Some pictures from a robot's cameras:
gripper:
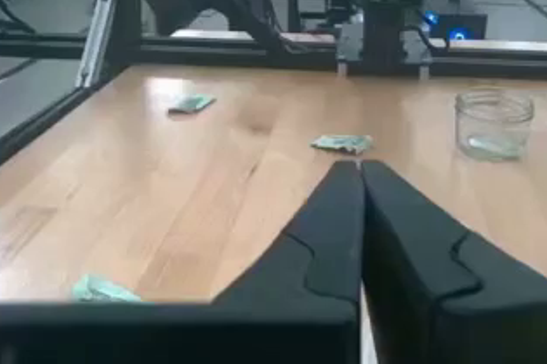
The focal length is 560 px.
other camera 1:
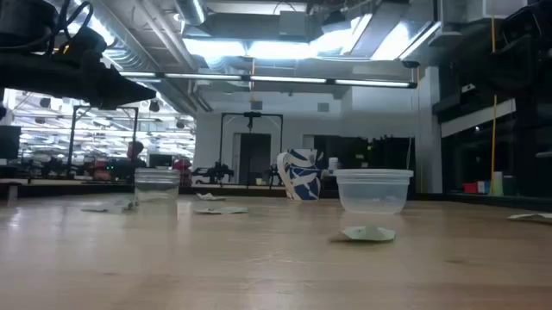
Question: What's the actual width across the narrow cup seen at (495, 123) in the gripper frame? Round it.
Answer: My estimate is 7 cm.

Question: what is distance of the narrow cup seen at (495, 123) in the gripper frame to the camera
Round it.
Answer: Depth: 52 cm.

